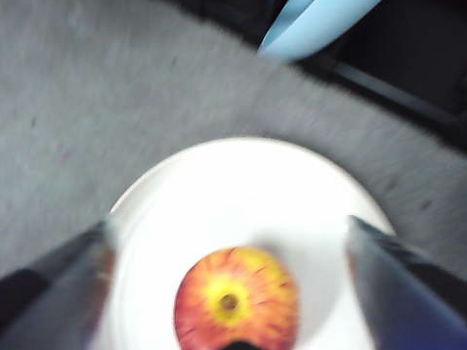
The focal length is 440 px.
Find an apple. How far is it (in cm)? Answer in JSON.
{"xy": [237, 295], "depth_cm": 22.4}
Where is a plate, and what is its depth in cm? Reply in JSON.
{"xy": [272, 196], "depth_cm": 29.9}
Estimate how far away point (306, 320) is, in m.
0.276
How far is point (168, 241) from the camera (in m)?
0.299
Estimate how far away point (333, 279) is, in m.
0.281
